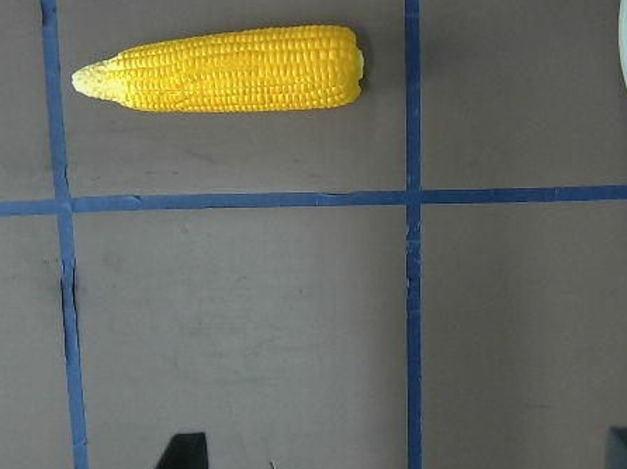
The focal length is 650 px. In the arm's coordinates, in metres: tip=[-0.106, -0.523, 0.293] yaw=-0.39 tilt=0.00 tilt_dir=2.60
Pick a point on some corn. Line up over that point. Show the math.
Corn: at (280, 68)
Spot straight below the gripper: (371, 250)
Offset right in the picture ≈ -0.056 m
Offset up in the picture ≈ 0.120 m
Picture right, in the arm's axes = (cos(yaw), sin(yaw)) = (cos(-0.39), sin(-0.39)) = (0.925, -0.380)
Picture up, in the arm's axes = (-sin(yaw), cos(yaw)) = (0.380, 0.925)
Move = offset right · picture right + offset up · picture up = -0.056 · (0.925, -0.380) + 0.120 · (0.380, 0.925) = (-0.006, 0.132) m
Goal = tip + move = (-0.106, -0.523) + (-0.006, 0.132) = (-0.112, -0.391) m
Length of the move = √((-0.006)² + 0.132²) = 0.132 m
Lined up already (within 0.02 m)? 0.132 ≥ 0.02, so no
